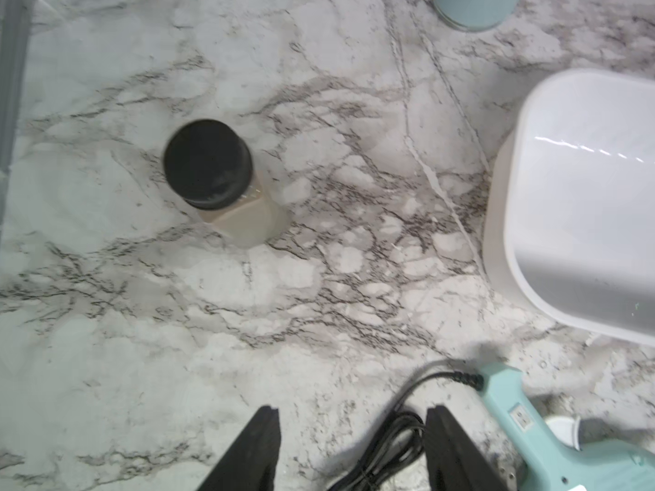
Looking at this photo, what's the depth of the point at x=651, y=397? 22.0 cm
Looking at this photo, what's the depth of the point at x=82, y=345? 25.5 cm
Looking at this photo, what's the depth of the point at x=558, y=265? 23.9 cm
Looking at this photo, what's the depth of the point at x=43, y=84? 29.4 cm
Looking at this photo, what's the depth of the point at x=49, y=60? 29.7 cm
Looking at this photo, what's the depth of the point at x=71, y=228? 27.1 cm
